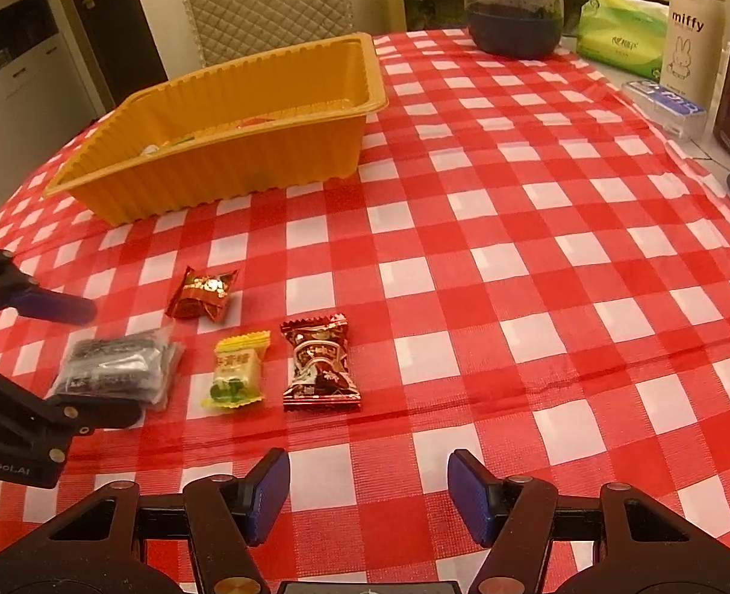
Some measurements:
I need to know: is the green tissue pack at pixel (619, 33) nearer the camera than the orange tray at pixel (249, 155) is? Nope
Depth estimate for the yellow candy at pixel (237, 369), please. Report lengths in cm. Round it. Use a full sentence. The camera is separated from the yellow candy at pixel (237, 369) by 21 centimeters.
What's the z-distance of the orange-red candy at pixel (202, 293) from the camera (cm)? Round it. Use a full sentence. The orange-red candy at pixel (202, 293) sits 25 centimeters from the camera.
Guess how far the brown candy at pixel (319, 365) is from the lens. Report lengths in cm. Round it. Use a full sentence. Seen from the camera, the brown candy at pixel (319, 365) lies at a depth of 20 centimeters.
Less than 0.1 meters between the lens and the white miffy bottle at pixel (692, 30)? Nope
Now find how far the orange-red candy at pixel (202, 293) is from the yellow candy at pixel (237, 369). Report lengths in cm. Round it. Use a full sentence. From the yellow candy at pixel (237, 369) to the orange-red candy at pixel (202, 293) it is 6 centimeters.
